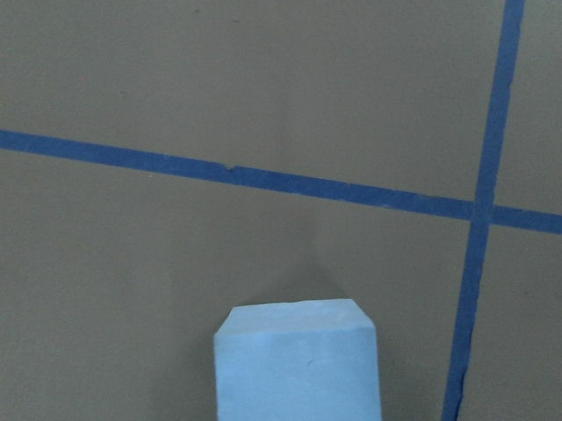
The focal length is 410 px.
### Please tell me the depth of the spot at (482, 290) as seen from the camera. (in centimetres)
21.3 centimetres

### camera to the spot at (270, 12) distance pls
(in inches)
8.5 inches

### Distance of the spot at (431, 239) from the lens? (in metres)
0.213 metres

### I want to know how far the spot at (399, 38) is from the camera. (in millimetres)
214 millimetres

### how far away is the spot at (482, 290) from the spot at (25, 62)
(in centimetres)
27.0 centimetres

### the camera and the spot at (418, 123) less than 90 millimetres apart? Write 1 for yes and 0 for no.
0

